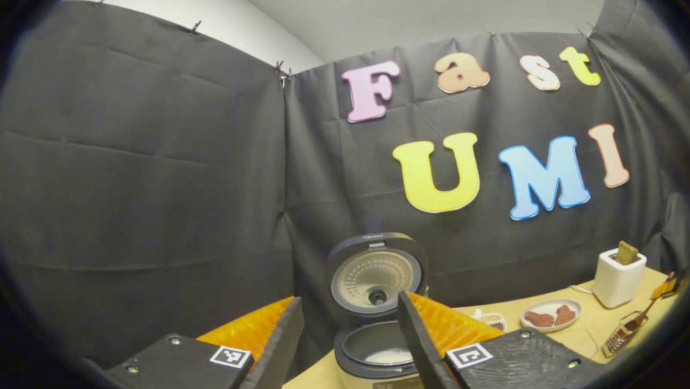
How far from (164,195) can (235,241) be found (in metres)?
0.36

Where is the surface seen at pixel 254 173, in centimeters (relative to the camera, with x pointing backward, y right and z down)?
(-108.5, -42.5, -10.6)

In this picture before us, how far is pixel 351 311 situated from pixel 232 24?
2565 millimetres

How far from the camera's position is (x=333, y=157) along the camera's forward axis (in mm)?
1163

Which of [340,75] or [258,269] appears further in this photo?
[340,75]

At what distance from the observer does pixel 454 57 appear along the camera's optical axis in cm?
97.0

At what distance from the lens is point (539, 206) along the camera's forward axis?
29.28 inches

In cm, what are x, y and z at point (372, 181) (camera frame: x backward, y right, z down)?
(-105.9, 12.2, -6.2)

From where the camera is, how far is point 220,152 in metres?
0.95

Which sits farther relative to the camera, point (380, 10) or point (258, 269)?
point (380, 10)

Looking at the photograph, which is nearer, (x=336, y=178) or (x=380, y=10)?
(x=336, y=178)

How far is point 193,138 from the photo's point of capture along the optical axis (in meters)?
0.83

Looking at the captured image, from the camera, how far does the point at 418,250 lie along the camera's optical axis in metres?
0.53

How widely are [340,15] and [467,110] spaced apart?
7.626 ft

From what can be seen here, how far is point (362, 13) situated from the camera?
2.03 m

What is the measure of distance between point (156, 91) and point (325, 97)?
88.5 centimetres

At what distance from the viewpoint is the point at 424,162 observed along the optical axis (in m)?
0.97

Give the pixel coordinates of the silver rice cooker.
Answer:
(381,374)
